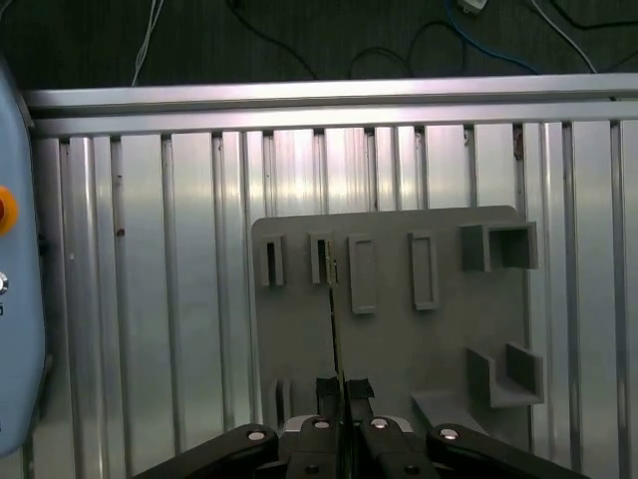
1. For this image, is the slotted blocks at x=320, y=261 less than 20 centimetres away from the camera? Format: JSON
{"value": false}
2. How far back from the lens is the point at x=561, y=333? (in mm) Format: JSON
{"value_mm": 315}
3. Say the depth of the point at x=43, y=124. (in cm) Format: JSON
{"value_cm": 30.4}
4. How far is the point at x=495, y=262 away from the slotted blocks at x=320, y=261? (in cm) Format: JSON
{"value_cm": 13.8}
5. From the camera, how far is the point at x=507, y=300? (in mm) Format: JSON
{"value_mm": 307}
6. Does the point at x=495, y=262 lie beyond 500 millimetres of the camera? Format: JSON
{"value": false}
